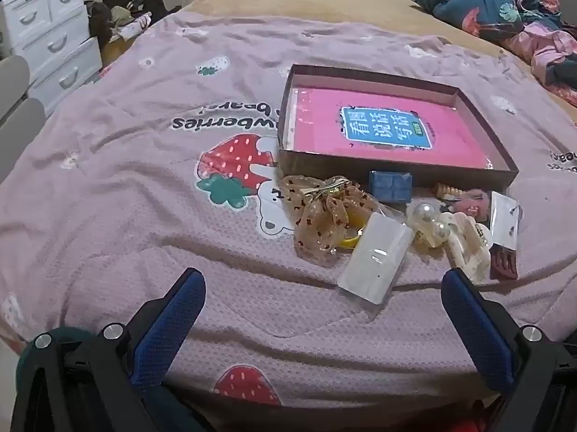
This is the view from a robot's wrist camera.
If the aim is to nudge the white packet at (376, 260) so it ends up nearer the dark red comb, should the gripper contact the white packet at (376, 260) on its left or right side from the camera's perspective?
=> left
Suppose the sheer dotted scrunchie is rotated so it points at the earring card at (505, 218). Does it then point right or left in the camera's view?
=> right
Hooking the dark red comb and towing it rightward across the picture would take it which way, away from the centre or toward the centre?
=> away from the centre
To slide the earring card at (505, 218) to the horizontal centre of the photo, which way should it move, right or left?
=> left
